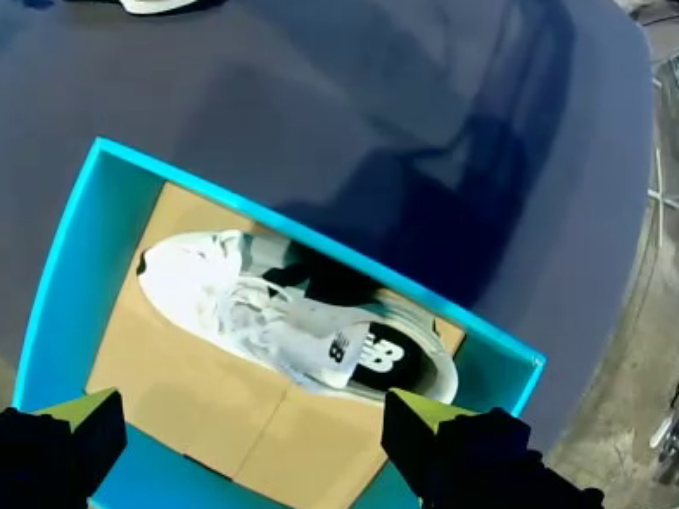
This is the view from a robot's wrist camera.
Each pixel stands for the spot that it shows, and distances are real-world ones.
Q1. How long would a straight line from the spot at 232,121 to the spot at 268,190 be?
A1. Approximately 3.4 inches.

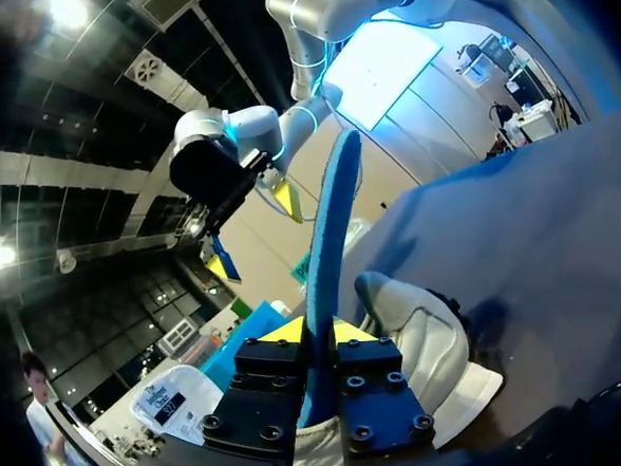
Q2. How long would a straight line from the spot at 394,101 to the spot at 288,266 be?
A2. Approximately 70.0 inches.

